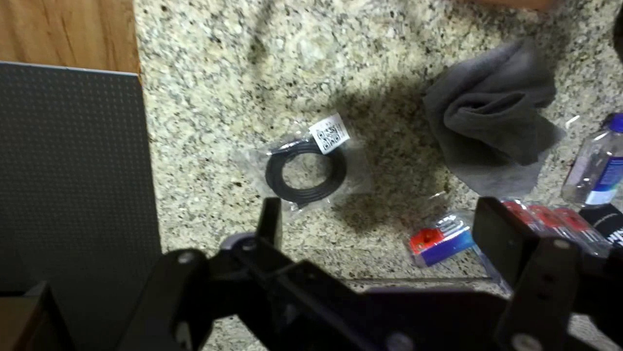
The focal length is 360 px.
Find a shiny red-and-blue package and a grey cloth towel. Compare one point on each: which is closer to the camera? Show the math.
Shiny red-and-blue package: at (443, 244), depth ~ 68.6 cm
Grey cloth towel: at (491, 122), depth ~ 44.6 cm
Comparison: 44.6 < 68.6
Closer: grey cloth towel
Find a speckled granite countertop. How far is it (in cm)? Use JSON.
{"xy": [209, 87], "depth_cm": 48.9}
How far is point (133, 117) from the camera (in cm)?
142.0
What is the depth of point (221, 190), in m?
0.595
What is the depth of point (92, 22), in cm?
119.4
